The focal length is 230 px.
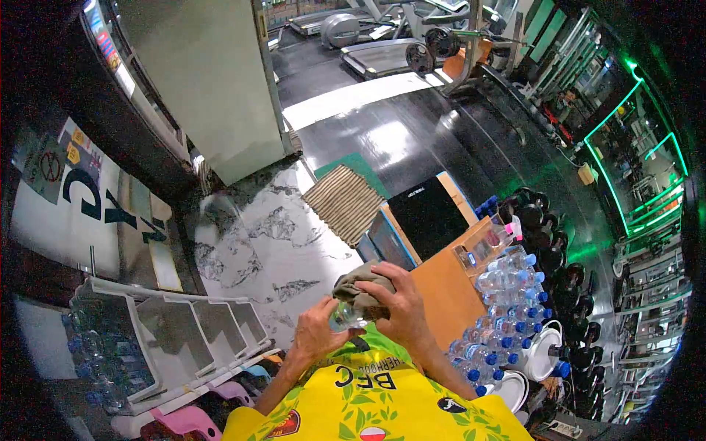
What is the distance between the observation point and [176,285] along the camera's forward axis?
1026 millimetres

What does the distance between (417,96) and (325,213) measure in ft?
5.286

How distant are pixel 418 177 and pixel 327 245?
2.992 ft

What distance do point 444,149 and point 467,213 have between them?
4.239 feet

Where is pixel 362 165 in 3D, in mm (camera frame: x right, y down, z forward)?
(81, -476, 1723)

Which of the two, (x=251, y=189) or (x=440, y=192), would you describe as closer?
(x=440, y=192)

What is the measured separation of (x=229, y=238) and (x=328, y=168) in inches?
36.38

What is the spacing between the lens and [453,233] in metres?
0.804

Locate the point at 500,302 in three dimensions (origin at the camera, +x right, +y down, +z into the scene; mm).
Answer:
(491, 253, 600)

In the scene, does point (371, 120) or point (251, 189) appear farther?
point (371, 120)

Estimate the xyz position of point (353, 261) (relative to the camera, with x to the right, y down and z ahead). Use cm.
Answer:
(0.6, 22.8, 146.1)

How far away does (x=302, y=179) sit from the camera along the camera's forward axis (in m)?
1.617

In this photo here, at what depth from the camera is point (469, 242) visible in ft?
2.469

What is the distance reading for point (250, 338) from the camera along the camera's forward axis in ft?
3.676

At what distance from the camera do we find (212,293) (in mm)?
1312

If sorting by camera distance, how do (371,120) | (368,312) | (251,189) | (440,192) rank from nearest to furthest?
(368,312), (440,192), (251,189), (371,120)

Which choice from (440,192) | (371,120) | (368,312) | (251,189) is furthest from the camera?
(371,120)

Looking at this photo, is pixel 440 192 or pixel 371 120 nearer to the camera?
pixel 440 192

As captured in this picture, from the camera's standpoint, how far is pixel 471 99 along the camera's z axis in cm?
218.2

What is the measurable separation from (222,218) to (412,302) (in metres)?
1.585

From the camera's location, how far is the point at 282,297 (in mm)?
1360

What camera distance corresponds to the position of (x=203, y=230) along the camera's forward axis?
4.801 feet

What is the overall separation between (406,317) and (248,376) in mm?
810
